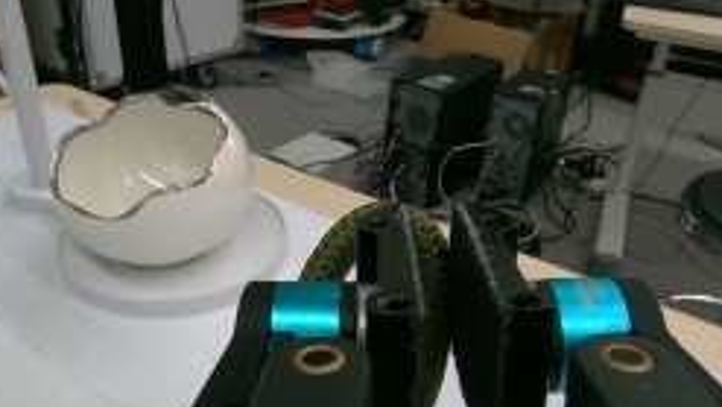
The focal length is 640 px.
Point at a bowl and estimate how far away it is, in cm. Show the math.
Pixel: (171, 215)
Endpoints: (67, 231), (238, 135)
Size in pixels = √((238 - 67)² + (231 - 135)²) = 196 px
Actual size ≈ 12.8 cm
Depth = focal length × actual size / size in pixels = 640 × 12.8 / 196 = 41.8 cm
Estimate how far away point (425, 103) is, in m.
1.74
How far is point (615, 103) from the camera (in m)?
2.80
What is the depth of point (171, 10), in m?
2.35
